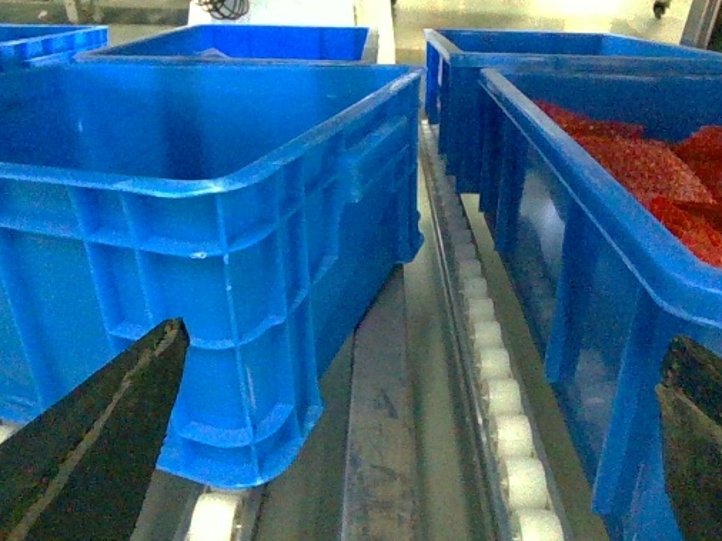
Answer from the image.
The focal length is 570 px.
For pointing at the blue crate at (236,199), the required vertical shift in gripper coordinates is down.
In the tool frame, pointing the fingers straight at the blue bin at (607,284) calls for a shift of 11.6 cm right and 10.5 cm down.
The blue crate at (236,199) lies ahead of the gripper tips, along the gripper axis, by 12.4 cm.
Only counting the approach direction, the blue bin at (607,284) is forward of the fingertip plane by 15.4 cm.
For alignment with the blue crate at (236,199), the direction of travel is left.
